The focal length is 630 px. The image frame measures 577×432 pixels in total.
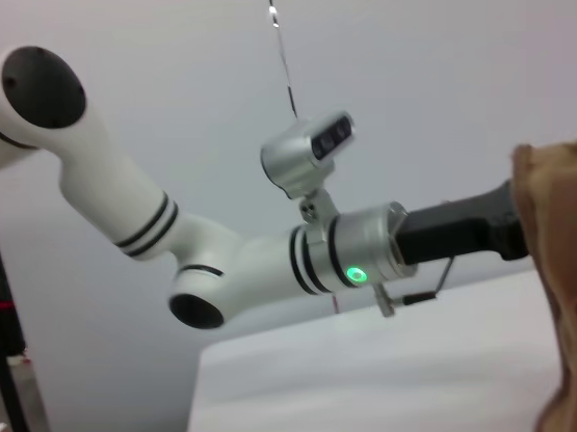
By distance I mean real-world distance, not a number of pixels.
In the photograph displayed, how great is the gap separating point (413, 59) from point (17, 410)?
165.4cm

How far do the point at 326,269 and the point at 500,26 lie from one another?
1.566 feet

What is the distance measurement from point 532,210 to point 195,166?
598mm

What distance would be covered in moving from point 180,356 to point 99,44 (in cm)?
43.1

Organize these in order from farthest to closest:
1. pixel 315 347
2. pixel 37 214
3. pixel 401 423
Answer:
pixel 37 214 > pixel 315 347 > pixel 401 423

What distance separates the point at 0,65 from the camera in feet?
1.528

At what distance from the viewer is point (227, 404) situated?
2.152ft

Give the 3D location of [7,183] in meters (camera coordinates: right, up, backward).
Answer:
(-0.369, 0.043, -0.838)

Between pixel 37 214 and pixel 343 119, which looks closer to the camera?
pixel 343 119

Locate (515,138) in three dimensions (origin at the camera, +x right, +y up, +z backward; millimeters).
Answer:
(304, 104, -849)

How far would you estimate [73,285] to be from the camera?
859mm

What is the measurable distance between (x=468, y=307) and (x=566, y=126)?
0.293 m

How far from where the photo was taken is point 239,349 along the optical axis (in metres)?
0.813

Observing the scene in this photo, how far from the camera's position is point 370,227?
1.716ft

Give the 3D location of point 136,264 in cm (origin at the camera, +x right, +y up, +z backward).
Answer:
(-20.6, -6.6, -85.9)

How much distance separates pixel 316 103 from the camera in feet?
2.727

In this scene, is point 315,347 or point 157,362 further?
point 157,362

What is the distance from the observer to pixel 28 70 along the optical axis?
47.4 centimetres

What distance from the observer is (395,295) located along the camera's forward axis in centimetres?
86.6

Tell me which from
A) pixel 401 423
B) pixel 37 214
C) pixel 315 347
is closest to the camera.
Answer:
pixel 401 423

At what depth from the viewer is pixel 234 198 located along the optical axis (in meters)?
0.840

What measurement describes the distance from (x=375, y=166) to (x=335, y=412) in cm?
37.1
